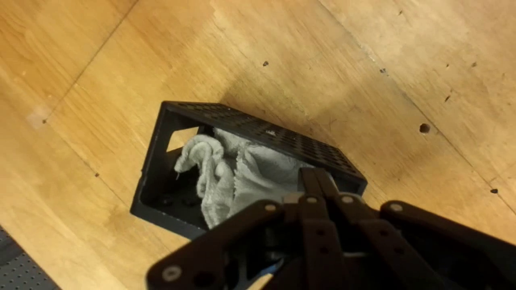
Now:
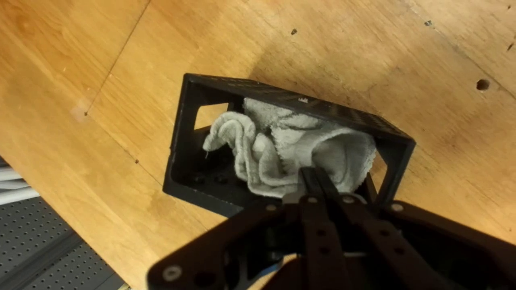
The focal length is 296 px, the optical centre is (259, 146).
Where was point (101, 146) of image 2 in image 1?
[59, 156]
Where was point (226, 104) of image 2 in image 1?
[197, 128]
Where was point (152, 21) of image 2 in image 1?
[126, 37]
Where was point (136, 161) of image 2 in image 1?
[96, 174]
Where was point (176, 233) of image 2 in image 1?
[133, 250]
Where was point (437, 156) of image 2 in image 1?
[385, 188]
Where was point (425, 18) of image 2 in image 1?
[380, 66]
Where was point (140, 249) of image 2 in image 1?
[92, 266]
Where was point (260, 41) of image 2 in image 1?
[233, 69]
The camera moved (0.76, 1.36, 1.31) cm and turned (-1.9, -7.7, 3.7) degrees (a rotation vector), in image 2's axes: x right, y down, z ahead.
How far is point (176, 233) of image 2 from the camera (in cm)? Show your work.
Match in image 1: (133, 250)
Lens distortion: small
With the camera's turn undone = (133, 250) rotated by (1.9, 7.7, -3.7) degrees = (185, 241)
Parallax in x = 185 - 176 = 9 px, too small to triangulate
Estimated depth ≈ 36.0 cm
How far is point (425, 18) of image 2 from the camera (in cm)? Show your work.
Match in image 1: (380, 66)
Lens distortion: small
With the camera's turn undone = (380, 66) rotated by (1.9, 7.7, -3.7) degrees = (425, 40)
Parallax in y = 40 - 18 = 22 px
Pixels from centre = 40 - 146 = -106 px
Depth = (focal length × move down - pixels from centre × move ahead) / parallax = (296 × 1.36 - (-106) × 1.31) / 22 = (402.56 - (-138.86)) / 22 = 541.42 / 22 = 24.6 cm
